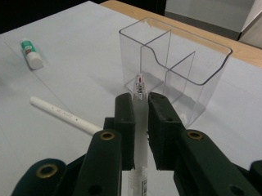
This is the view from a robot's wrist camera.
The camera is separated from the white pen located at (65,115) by 10.1 inches.
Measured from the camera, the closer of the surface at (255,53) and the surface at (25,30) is the surface at (255,53).
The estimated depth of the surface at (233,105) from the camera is 10.8 inches.
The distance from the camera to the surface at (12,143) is 9.5 inches.
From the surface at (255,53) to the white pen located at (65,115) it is 16.3 inches.
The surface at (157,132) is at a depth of 3.1 inches.
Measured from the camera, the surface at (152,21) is 10.0 inches away.
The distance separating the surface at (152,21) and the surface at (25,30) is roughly 14.9 inches.
